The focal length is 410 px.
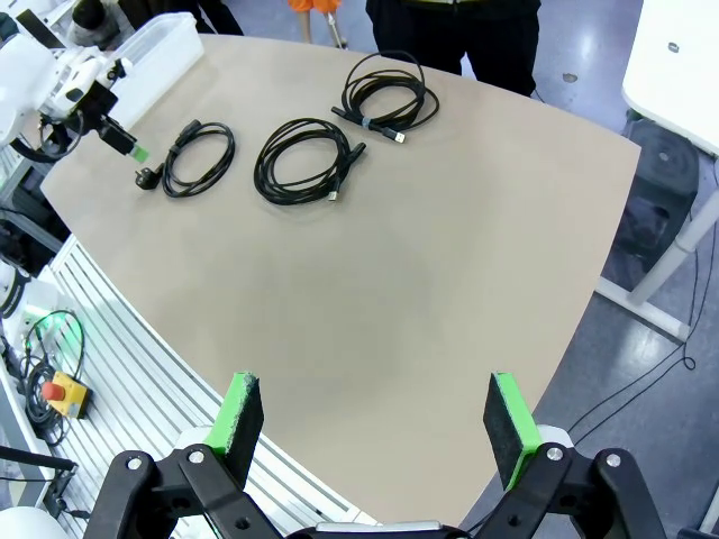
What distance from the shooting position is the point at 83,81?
446 mm

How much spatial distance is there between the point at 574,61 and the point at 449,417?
6.805 ft

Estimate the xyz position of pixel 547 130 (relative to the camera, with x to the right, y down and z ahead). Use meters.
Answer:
(0.265, -0.211, 0.518)

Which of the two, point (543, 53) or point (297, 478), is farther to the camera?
point (543, 53)

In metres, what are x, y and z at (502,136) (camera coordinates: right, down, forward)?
(0.198, -0.200, 0.531)

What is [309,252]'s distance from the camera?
1.726 feet

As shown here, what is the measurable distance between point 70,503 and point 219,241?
2.189 feet

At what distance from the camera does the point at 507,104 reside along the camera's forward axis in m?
0.553

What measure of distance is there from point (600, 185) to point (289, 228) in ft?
1.391

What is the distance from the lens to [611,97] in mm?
1563

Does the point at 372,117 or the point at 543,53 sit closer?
the point at 372,117

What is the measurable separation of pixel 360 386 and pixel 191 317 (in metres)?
0.259

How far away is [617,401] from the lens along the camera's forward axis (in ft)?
3.541

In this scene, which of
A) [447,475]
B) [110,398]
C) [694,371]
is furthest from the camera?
[694,371]

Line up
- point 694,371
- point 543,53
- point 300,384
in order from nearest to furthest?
point 300,384
point 694,371
point 543,53

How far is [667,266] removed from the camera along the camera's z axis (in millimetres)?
902

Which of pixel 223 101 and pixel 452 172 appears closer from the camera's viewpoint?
pixel 452 172

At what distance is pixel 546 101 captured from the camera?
1.638m

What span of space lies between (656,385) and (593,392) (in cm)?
23.4

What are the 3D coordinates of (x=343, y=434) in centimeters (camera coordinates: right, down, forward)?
(-2.0, 16.8, 42.1)

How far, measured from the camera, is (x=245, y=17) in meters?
2.673

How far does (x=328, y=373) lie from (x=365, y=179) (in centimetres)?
26.7

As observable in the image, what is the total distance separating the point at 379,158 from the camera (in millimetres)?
562
